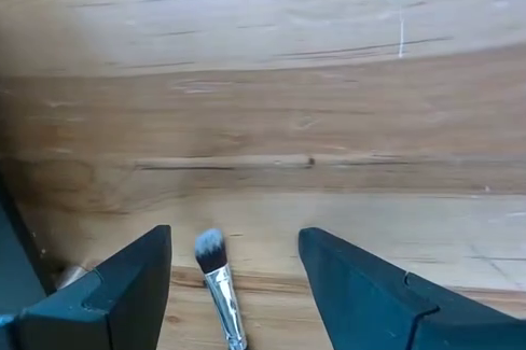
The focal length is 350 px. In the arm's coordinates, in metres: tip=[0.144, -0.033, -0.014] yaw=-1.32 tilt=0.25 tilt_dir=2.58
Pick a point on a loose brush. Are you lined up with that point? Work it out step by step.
Loose brush: at (223, 299)
Where the gripper would land: (247, 245)
Offset right in the picture ≈ -0.006 m
Offset up in the picture ≈ -0.021 m
Picture right, in the arm's axes = (cos(yaw), sin(yaw)) = (cos(-1.32), sin(-1.32)) = (0.248, -0.969)
Picture up, in the arm's axes = (-sin(yaw), cos(yaw)) = (0.969, 0.248)
Move = offset right × picture right + offset up × picture up = -0.006 × (0.248, -0.969) + (-0.021) × (0.969, 0.248) = (-0.022, 0.001) m
Goal = tip + move = (0.144, -0.033) + (-0.022, 0.001) = (0.122, -0.032) m
Length of the move = √((-0.022)² + 0.001²) = 0.022 m
Lined up (within 0.02 m)? 0.022 ≥ 0.02, so no
